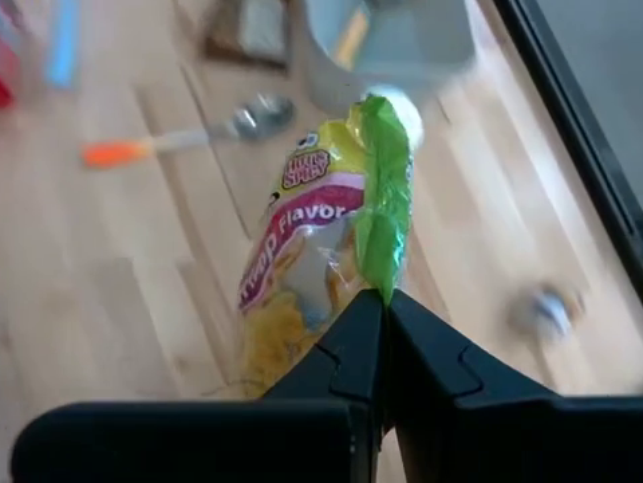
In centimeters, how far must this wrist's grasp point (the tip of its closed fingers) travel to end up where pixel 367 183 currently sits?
3.8

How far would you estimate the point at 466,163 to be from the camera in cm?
42.9

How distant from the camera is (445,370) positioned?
0.218 feet

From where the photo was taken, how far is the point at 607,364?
41.0cm

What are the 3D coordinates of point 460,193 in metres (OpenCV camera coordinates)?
(0.136, -0.047, 0.419)

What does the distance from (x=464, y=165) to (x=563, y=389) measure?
233 mm

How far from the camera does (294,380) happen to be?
6.5 centimetres

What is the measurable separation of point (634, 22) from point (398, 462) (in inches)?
89.24

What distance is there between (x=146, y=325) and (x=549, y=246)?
1.243 feet

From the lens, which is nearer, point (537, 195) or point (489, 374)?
point (489, 374)

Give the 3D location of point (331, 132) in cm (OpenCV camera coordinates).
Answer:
(0.4, -3.7, 14.7)

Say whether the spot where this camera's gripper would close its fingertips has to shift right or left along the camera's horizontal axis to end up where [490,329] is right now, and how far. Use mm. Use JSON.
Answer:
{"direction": "right", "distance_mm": 140}

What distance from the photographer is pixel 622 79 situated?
5.595 feet

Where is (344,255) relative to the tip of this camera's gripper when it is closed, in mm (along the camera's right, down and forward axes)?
(-11, -14, 9)

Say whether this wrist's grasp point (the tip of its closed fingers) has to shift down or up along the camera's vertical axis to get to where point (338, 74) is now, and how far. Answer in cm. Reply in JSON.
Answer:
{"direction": "up", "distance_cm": 14.9}

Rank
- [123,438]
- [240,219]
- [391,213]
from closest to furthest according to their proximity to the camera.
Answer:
[123,438] → [391,213] → [240,219]

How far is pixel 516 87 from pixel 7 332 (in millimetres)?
515

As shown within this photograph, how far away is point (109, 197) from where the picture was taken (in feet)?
1.138

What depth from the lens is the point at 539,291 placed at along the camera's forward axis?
0.412 m

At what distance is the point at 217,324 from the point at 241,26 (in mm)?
266

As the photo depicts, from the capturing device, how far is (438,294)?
0.389 meters

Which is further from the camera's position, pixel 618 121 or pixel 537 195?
pixel 618 121

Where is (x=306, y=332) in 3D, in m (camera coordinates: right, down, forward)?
(-0.004, 0.026, 0.124)

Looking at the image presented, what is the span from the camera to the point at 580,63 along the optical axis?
1.673m

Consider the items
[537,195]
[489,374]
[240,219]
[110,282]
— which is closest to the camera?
[489,374]

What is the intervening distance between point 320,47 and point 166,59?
14.3cm

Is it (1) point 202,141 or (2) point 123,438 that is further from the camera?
(1) point 202,141
